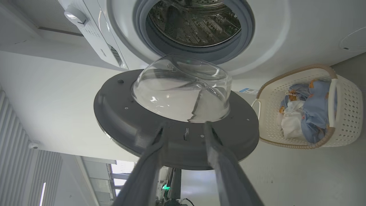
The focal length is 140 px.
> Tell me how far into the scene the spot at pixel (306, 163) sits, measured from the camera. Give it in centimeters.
Approx. 47cm.
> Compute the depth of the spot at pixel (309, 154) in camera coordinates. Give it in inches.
Approx. 18in.
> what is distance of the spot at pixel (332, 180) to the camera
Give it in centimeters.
Approx. 38cm.
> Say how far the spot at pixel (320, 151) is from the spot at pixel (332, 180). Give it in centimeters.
Approx. 9cm.
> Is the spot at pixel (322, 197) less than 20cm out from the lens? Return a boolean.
False
